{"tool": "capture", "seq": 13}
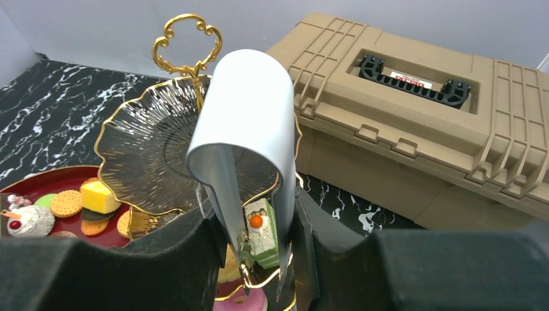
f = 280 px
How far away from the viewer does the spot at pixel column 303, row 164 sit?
roughly 0.508 m
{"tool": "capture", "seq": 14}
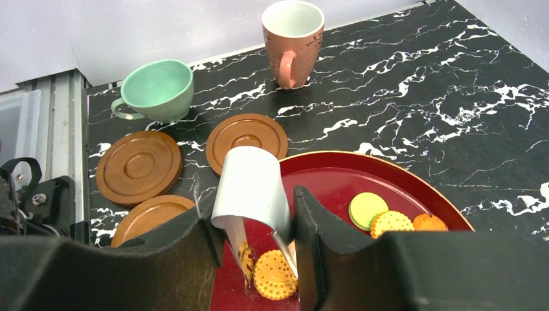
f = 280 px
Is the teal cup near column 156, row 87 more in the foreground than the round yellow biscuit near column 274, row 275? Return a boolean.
false
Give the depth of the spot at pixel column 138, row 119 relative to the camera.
roughly 0.416 m
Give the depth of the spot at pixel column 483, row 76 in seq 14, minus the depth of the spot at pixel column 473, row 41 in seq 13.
-0.081 m
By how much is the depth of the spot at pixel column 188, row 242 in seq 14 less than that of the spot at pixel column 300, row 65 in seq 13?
0.315 m
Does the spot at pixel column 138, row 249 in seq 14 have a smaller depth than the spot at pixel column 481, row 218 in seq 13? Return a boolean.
true
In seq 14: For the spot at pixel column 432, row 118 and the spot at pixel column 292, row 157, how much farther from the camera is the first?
roughly 0.060 m
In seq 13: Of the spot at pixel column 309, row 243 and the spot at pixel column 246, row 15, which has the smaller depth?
the spot at pixel column 309, row 243
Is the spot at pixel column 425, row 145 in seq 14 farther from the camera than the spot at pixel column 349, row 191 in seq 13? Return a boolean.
false
